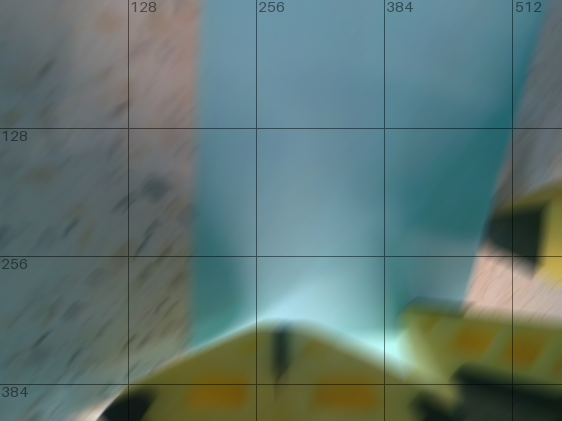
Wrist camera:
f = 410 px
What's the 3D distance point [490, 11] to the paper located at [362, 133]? approx 5.7 cm
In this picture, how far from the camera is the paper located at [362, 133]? It's 10.5 cm away.
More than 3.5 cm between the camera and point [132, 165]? yes
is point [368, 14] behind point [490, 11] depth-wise no
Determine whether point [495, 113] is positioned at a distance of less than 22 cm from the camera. yes
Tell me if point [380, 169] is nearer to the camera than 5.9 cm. no
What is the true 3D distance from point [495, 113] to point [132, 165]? They're about 12.0 cm apart.
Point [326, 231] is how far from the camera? Depth: 10.9 cm.
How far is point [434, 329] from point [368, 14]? It comes to 8.1 cm.
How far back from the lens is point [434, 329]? Around 11.0 cm.
